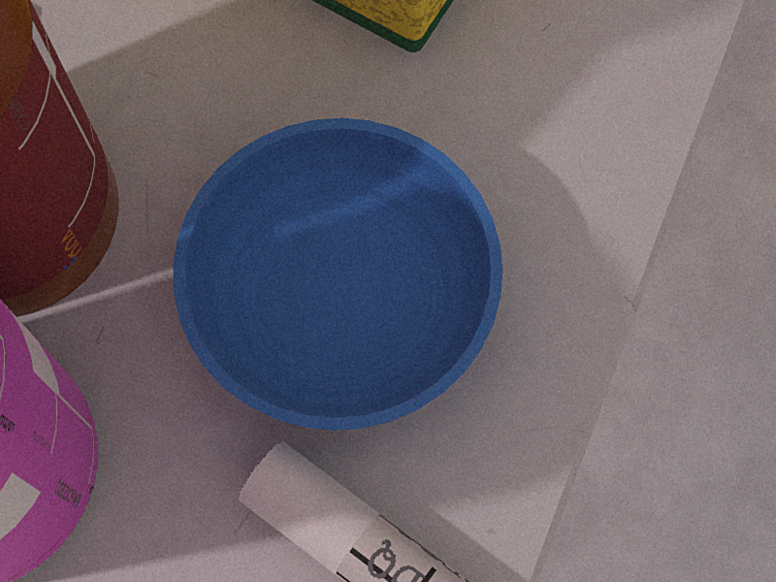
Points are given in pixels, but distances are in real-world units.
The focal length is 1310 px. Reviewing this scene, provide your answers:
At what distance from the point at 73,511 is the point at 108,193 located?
84 millimetres

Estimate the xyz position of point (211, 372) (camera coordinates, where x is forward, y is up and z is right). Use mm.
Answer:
(320, -20, -43)

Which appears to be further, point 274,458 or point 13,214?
point 274,458

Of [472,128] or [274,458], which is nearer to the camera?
[274,458]

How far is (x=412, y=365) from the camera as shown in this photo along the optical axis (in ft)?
1.110

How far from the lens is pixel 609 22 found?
37.8cm

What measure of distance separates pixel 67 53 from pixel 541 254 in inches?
5.78

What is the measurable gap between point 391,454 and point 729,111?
1.131 metres

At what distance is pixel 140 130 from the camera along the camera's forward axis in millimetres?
367

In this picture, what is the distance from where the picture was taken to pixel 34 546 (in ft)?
1.015

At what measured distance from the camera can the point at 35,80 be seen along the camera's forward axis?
275 mm

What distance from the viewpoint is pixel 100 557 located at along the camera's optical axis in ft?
1.081

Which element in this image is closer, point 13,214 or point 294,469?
point 13,214

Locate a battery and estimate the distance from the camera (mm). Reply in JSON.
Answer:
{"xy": [336, 523], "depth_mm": 314}

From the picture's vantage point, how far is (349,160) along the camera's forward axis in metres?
0.350

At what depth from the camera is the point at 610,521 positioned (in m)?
1.248

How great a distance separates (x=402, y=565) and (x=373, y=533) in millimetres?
10

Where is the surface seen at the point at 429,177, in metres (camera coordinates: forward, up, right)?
(0.345, 0.030, 0.011)
